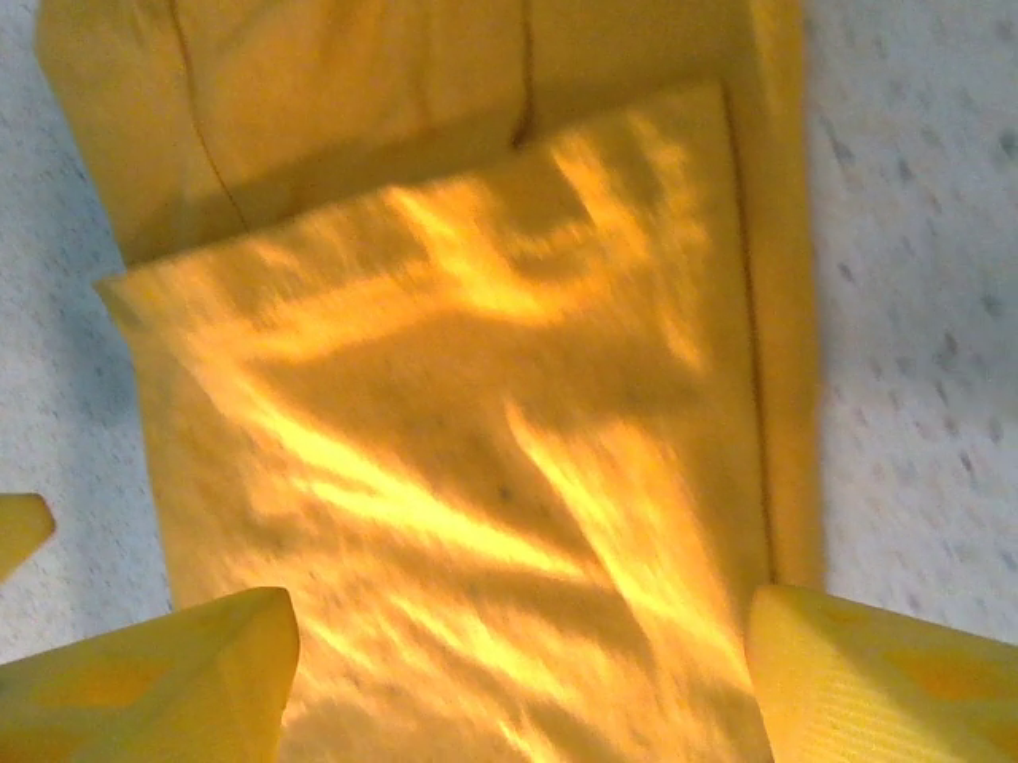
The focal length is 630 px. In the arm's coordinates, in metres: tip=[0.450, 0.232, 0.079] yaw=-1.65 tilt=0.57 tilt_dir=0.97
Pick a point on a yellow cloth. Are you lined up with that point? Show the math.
Yellow cloth: pixel (489, 412)
Going straight down, the gripper lands at: (634, 505)
Offset right in the image ~ -0.037 m
Offset up in the image ~ 0.018 m
Image right, in the arm's axes = (cos(yaw), sin(yaw)) = (cos(-1.65), sin(-1.65)) = (-0.079, -0.997)
Image up, in the arm's axes = (-sin(yaw), cos(yaw)) = (0.997, -0.079)
Move = offset right * image right + offset up * image up = -0.037 * (-0.079, -0.997) + 0.018 * (0.997, -0.079) = (0.021, 0.035) m
New position = tip + move = (0.450, 0.232) + (0.021, 0.035) = (0.471, 0.267) m
Distance to move = sqrt(0.021**2 + 0.035**2) = 0.041 m
Lined up (within 0.02 m)? 0.041 >= 0.02, so no
